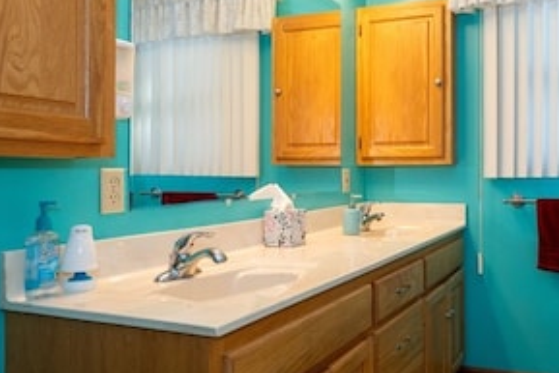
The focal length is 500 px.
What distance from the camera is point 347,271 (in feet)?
4.53

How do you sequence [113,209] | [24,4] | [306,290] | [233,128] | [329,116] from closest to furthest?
[24,4]
[306,290]
[113,209]
[233,128]
[329,116]

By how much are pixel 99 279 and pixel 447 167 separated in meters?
1.76

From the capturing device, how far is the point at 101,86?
3.69 feet

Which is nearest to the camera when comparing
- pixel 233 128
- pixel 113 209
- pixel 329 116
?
pixel 113 209

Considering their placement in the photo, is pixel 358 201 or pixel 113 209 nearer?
pixel 113 209

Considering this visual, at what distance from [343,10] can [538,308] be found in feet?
5.90

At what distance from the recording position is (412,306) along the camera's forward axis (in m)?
1.84

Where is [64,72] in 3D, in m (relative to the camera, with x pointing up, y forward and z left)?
(0.22, 1.06, 0.39)

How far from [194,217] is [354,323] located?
0.62m

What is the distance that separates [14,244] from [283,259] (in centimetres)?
74

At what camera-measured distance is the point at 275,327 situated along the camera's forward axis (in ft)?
3.72

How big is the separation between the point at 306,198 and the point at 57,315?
1261mm

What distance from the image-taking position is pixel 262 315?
42.3 inches

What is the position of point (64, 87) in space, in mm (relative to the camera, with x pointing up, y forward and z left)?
(195, 1063, 388)

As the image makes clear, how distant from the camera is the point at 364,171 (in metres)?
2.74

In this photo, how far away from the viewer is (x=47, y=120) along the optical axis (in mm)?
1041

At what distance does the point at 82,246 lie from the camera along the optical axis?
4.26 ft

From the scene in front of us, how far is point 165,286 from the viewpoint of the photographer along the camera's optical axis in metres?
1.41

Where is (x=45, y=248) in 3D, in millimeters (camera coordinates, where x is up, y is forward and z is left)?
(-126, 1261, 484)

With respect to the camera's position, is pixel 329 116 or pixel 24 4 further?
pixel 329 116

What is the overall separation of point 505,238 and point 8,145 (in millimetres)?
2143
